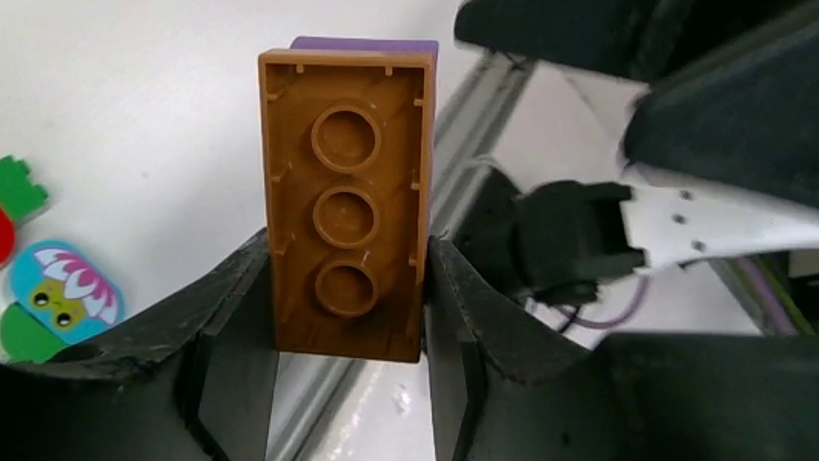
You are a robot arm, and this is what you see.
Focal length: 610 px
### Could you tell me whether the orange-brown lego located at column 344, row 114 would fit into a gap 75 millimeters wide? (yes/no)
Yes.

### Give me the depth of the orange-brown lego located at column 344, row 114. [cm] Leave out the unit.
11.6

